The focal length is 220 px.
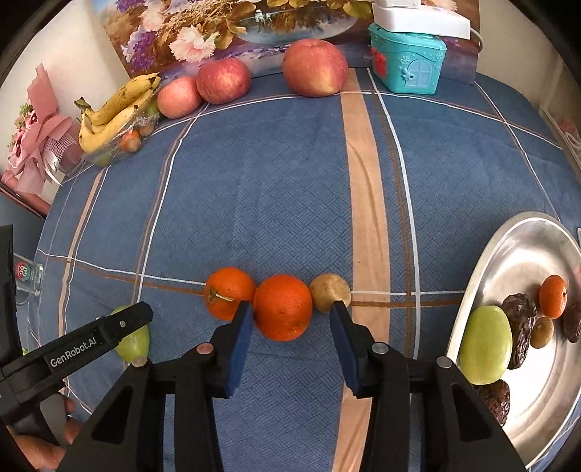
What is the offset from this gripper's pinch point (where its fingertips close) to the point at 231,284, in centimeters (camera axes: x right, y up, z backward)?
(-3.6, 1.6, -0.1)

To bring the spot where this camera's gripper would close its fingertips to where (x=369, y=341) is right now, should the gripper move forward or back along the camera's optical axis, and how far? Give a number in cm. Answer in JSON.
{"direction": "back", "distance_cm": 5.0}

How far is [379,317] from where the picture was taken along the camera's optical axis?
128mm

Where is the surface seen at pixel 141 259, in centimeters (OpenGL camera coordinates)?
(-14.7, -1.0, -18.6)

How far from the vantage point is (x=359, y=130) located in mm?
172

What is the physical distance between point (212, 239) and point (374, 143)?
6.16 inches

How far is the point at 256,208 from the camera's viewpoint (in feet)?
0.56

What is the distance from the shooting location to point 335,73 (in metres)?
0.17

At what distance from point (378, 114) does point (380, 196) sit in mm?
99

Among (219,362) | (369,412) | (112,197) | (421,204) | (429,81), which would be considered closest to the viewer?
(219,362)

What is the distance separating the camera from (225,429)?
120mm

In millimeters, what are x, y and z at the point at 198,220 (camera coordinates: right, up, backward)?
(-80, 25, -182)

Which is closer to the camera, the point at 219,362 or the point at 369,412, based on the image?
the point at 219,362

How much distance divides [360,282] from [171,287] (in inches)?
5.87

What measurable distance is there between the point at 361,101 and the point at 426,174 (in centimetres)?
11.1

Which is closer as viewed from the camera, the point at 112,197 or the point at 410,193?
the point at 410,193

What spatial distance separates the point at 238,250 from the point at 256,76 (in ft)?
0.91

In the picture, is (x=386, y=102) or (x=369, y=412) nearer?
(x=369, y=412)

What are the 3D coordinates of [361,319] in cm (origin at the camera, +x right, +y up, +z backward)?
(4.5, -4.4, -13.1)

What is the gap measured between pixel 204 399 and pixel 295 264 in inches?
4.33

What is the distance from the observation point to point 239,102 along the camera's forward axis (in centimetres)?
23.5

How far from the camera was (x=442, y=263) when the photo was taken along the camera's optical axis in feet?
0.42

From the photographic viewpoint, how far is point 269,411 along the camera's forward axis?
4.76 inches

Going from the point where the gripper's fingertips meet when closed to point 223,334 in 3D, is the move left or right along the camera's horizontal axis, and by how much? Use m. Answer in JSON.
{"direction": "left", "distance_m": 0.029}

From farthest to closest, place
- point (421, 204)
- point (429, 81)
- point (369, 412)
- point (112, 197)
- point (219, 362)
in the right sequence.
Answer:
point (112, 197) > point (429, 81) > point (421, 204) > point (369, 412) > point (219, 362)

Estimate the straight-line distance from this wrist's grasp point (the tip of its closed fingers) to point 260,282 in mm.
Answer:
35

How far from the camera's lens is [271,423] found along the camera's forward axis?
11.7 centimetres
